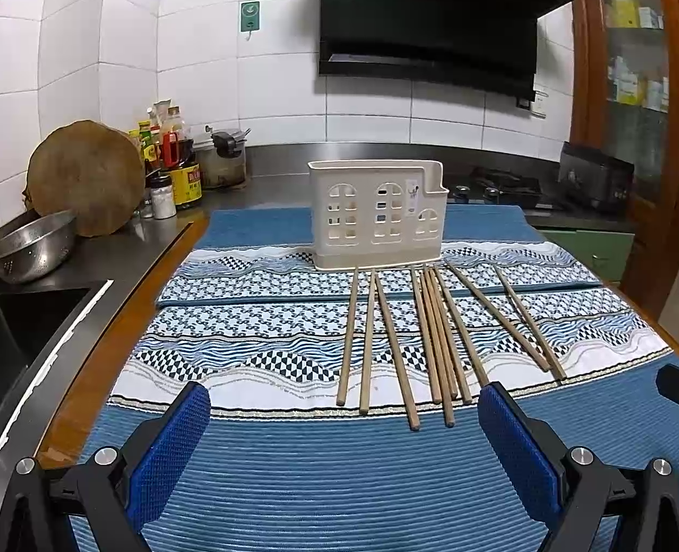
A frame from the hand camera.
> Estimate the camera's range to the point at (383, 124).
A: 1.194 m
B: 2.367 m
A
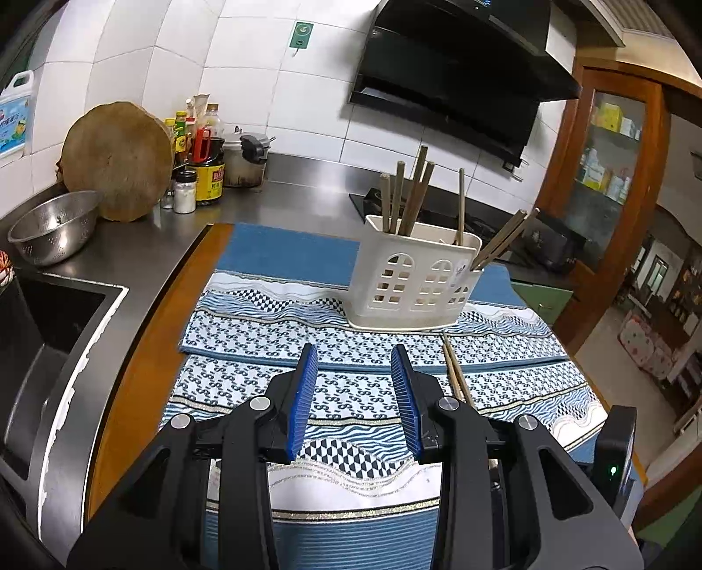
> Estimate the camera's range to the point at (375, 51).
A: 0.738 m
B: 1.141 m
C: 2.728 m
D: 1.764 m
A
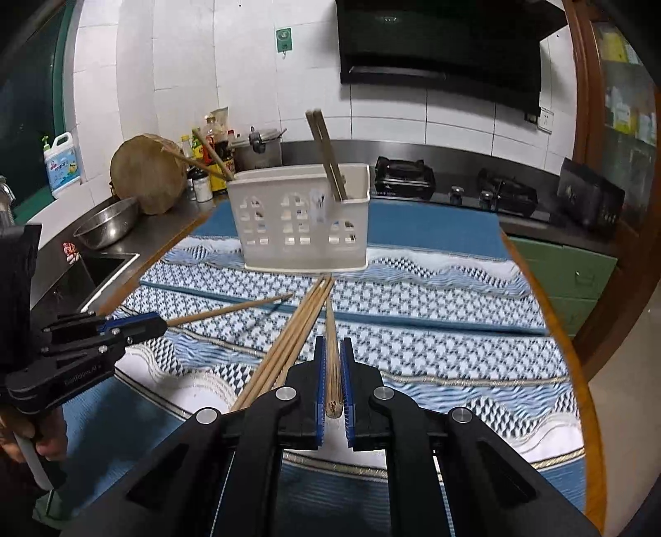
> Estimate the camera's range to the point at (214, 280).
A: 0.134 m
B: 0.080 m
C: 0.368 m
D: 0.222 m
C
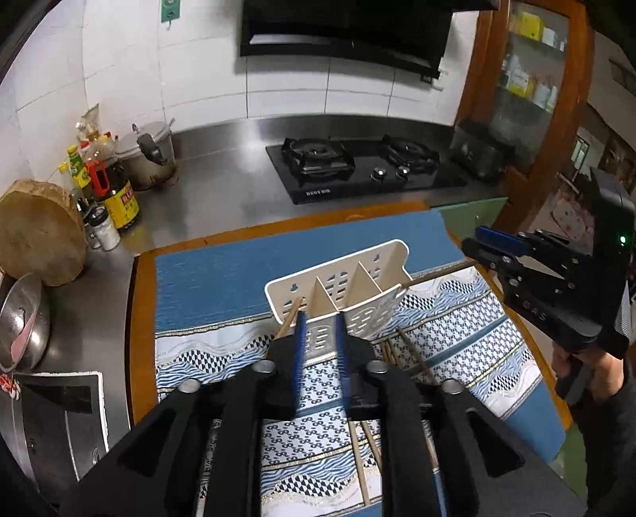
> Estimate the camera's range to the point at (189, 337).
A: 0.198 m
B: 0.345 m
B
